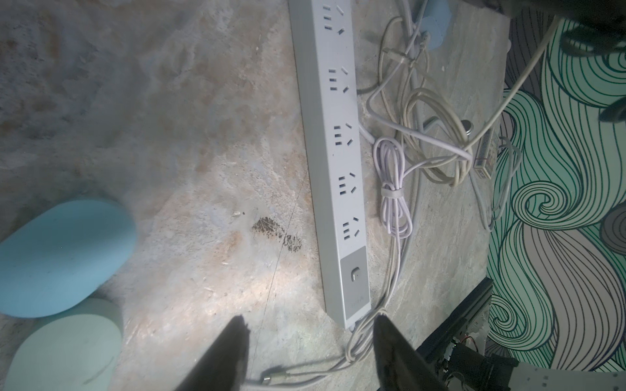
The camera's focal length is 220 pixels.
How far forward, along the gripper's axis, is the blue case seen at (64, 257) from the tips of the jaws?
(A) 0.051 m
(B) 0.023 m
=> B
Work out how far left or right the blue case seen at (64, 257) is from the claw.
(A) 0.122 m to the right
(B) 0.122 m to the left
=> B
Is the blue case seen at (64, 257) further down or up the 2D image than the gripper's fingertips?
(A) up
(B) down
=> A
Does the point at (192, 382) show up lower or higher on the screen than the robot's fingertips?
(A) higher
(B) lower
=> B
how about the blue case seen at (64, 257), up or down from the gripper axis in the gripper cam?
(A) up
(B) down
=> A
